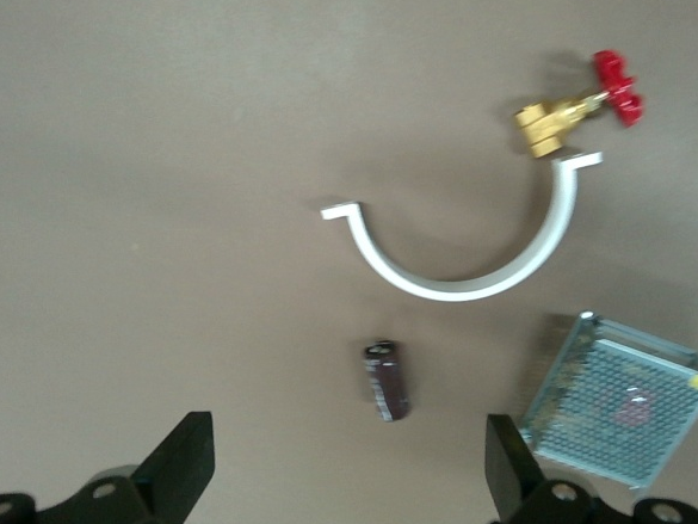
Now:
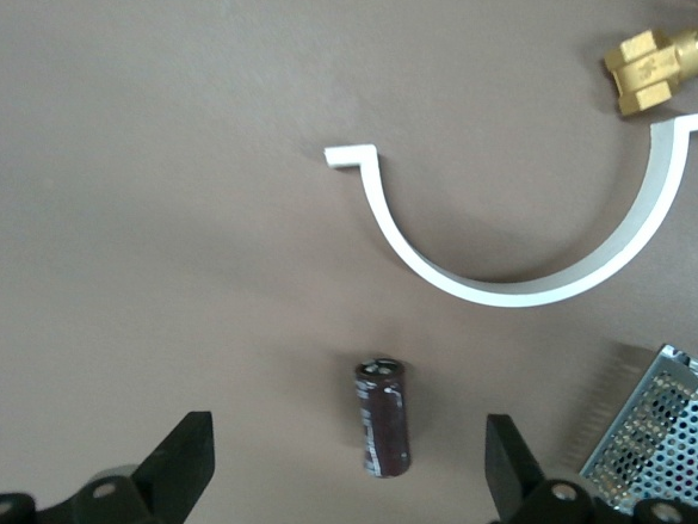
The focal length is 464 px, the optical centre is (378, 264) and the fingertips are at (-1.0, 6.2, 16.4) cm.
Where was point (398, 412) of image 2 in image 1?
[398, 377]
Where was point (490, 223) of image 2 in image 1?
[447, 240]
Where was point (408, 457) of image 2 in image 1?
[409, 405]
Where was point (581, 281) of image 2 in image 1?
[516, 275]
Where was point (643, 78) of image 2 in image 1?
[537, 135]
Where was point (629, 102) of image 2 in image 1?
[531, 151]
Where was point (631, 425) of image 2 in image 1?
[562, 369]
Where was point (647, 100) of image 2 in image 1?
[542, 150]
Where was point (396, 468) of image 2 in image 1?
[401, 414]
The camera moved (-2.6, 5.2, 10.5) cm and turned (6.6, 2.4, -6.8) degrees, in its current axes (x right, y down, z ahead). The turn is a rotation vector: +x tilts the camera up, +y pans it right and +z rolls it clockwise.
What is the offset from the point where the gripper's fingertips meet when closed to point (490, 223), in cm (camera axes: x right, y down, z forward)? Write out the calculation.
Same point in image 1: (447, 240)
Lens distortion: small
Without the rotation = (447, 240) rotated by (-6.6, -2.4, 6.8) degrees = (427, 301)
Disparity in y = 301 − 223 = 78 px
Pixels from centre = 301 − 264 = 37 px
Depth = (focal length × move down − pixels from centre × move ahead) / disparity = (464 × 5.2 − 37 × 10.5) / 78 = (2412.8 − 388.5) / 78 = 2024.3 / 78 = 26.0 cm
Right of the camera = (x − centre x) × depth / focal length = (490 − 378) × 26.0 / 464 = 6.3 cm
Down from the camera = (y − centre y) × depth / focal length = (223 − 264) × 26.0 / 464 = -2.3 cm
From the fingertips = (right, down, depth) − fingertips = (6.3, -2.3, 26.0) − (-1.0, 6.2, 16.4) = (7.3, -8.5, 9.6) cm
Would the fingertips close on that exact spot? no
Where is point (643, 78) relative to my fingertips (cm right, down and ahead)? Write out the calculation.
Same point in image 1: (537, 135)
Lens distortion: small
Without the rotation = (537, 135) rotated by (-6.6, -2.4, 6.8) degrees = (523, 210)
Disparity in y = 210 − 78 = 132 px
Pixels from centre = 210 − 264 = -54 px
Depth = (focal length × move down − pixels from centre × move ahead) / disparity = (464 × 5.2 − (-54) × 10.5) / 132 = (2412.8 − (-567)) / 132 = 2979.8 / 132 = 22.6 cm
Right of the camera ≈ 13.1 cm
Down from the camera ≈ -9.2 cm
From the fingertips = (right, down, depth) − fingertips = (13.1, -9.2, 22.6) − (-1.0, 6.2, 16.4) = (14.1, -15.4, 6.2) cm
Would the fingertips close on that exact spot? no
